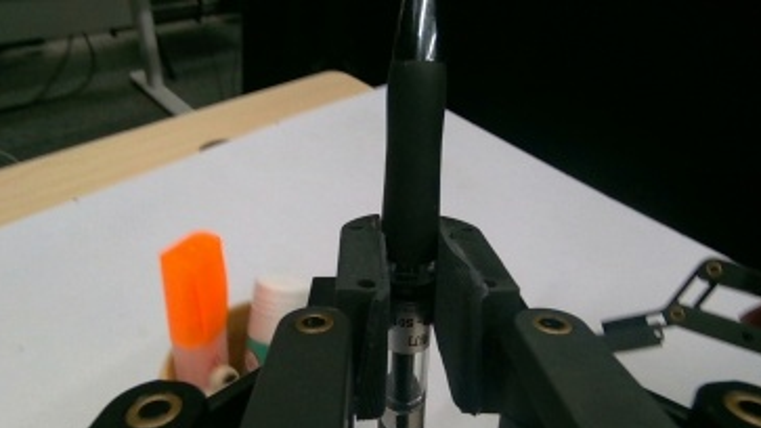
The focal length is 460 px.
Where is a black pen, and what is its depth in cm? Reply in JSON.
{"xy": [411, 179], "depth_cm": 9.7}
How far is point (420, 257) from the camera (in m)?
0.102
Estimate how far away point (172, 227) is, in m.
0.345
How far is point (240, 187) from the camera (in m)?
0.389
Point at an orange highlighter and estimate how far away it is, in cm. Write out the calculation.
Location: (193, 288)
Opposite edges: (166, 316), (227, 308)
Size in the image = √((227 - 166)² + (316 - 308)²) = 62 px
Actual size ≈ 2.2 cm
Depth = focal length × actual size / size in the image = 460 × 2.2 / 62 = 16.3 cm
